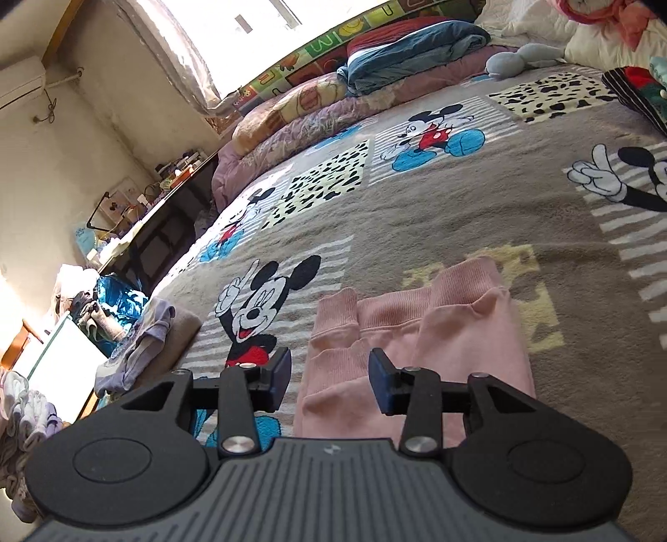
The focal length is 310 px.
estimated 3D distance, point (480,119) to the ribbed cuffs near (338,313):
0.488 m
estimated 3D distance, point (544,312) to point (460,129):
0.454 m
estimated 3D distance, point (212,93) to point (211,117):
0.205 m
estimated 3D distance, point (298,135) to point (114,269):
1.084 m
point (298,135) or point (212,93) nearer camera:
point (298,135)
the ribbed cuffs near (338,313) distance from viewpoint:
0.316 m
